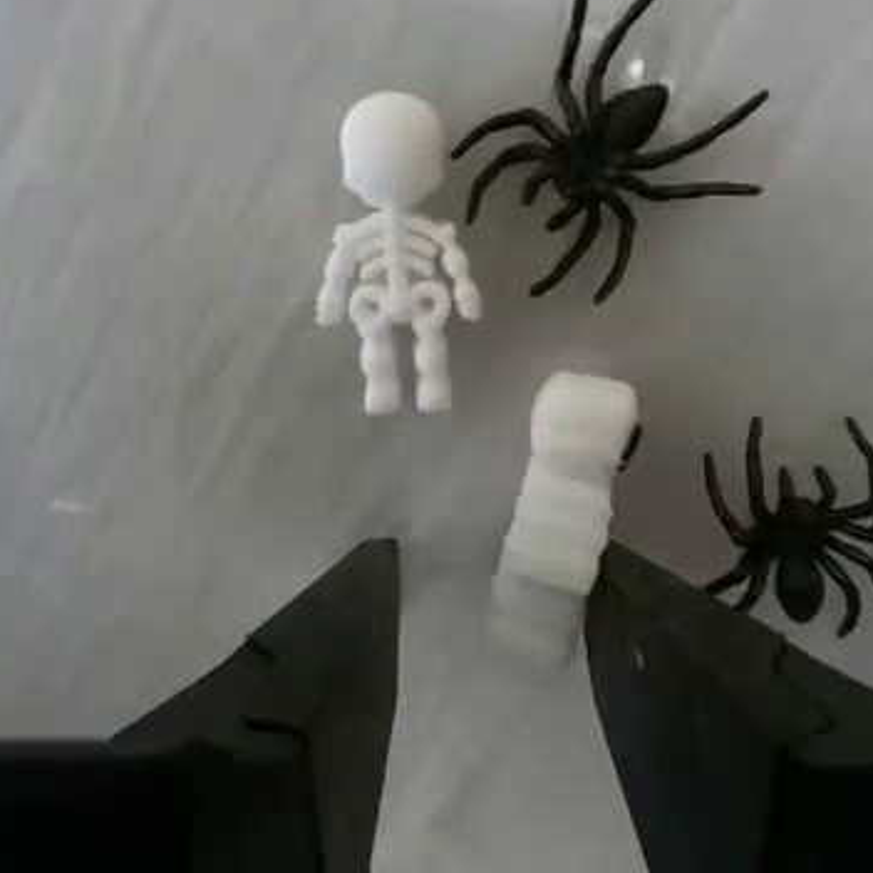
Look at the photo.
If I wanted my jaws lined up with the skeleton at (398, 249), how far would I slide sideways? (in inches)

Left: 0.5 inches

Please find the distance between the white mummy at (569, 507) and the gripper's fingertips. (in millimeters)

20 millimeters

